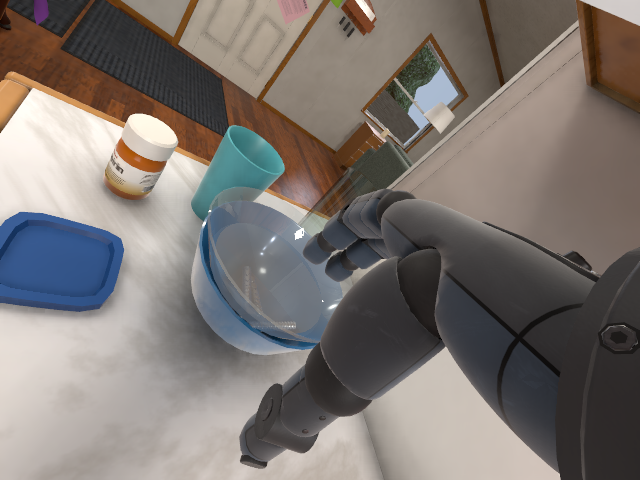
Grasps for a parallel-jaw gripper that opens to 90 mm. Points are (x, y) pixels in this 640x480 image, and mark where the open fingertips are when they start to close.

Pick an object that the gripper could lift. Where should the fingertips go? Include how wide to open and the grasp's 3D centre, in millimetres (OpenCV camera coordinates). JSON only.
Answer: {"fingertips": [[101, 136], [176, 173]], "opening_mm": 62, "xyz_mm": [-162, -76, 258]}

